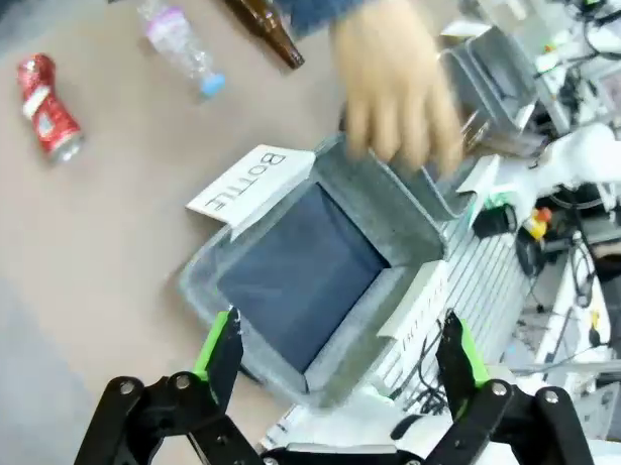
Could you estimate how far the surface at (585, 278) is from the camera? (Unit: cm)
I'd say 105.4 centimetres.
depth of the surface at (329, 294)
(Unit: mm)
Roughly 492 millimetres.
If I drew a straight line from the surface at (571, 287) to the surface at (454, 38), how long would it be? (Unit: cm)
I'd say 87.1 centimetres.
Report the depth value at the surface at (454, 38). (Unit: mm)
Looks like 731 millimetres.
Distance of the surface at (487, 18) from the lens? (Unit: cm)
I'd say 132.3 centimetres.
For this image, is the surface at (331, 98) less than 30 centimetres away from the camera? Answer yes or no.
no
